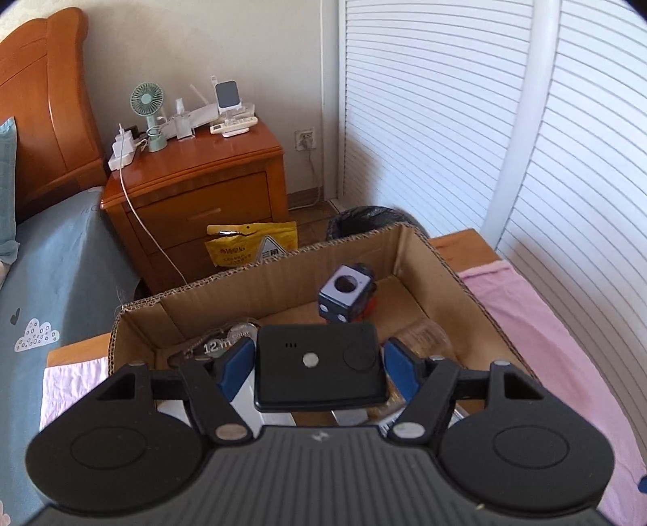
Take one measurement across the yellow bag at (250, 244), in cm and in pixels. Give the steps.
Real size ≈ 25.5 cm
Endpoints: (205, 247), (298, 242)
Size in the image = √((298 − 205)² + (247 − 242)²) = 93 px
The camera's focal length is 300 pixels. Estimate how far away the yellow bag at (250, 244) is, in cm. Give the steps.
Depth = focal length × real size ÷ size in the image = 300 × 25.5 ÷ 93 = 82.3 cm
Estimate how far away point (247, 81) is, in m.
0.864
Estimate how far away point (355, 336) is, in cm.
14.7
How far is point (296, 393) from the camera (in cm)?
12.9
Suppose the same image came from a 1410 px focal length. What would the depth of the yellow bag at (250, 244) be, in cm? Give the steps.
Depth = focal length × real size ÷ size in the image = 1410 × 25.5 ÷ 93 = 386.6 cm
